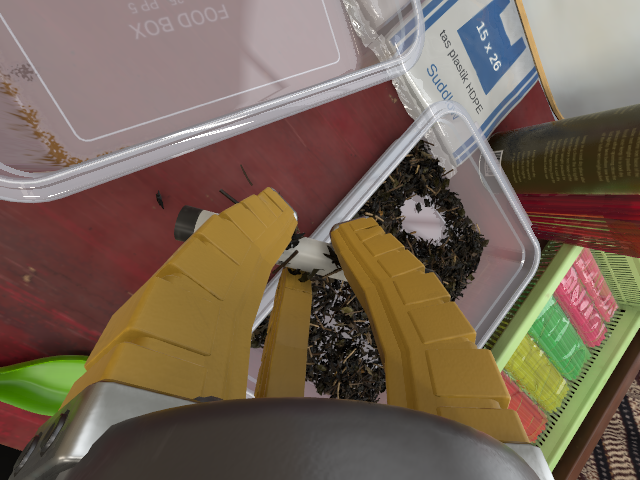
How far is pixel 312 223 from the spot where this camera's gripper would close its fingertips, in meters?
0.126

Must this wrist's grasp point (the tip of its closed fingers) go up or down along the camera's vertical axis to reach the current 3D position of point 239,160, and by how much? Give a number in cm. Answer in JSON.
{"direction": "up", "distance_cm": 6.9}

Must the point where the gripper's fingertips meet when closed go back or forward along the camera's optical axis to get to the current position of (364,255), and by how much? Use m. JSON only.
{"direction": "back", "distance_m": 0.030}

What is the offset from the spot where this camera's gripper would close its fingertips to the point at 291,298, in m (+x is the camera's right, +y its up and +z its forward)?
(-0.007, -0.024, -0.015)

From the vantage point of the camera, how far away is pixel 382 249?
10.5 centimetres

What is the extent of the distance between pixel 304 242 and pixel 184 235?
0.054 meters

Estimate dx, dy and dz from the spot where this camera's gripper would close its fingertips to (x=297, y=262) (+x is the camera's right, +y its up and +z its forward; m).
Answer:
(-0.005, -0.009, -0.005)

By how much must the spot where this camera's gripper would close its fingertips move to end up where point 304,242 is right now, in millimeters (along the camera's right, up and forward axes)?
(-1, 1, -4)

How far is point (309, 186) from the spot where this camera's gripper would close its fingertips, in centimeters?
12.8

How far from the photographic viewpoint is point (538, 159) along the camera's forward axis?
10.46 inches

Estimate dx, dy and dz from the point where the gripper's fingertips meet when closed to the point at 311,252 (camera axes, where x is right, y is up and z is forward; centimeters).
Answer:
(0.2, -0.4, -0.5)

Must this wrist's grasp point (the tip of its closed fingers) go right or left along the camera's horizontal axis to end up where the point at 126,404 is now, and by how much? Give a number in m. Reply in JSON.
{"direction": "left", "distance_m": 0.019}

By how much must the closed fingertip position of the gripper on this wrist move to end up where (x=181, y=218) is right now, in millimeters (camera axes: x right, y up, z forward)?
(-55, 12, -16)

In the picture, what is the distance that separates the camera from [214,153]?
219 millimetres

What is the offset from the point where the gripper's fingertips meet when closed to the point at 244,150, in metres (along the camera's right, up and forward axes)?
(-0.057, 0.077, 0.091)

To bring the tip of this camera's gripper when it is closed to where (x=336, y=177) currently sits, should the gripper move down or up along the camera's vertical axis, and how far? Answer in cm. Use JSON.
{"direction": "up", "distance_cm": 6.2}

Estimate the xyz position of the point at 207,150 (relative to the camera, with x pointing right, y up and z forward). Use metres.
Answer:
(-0.090, 0.072, 0.217)

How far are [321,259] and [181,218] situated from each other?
0.066 meters

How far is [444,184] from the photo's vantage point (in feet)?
0.933
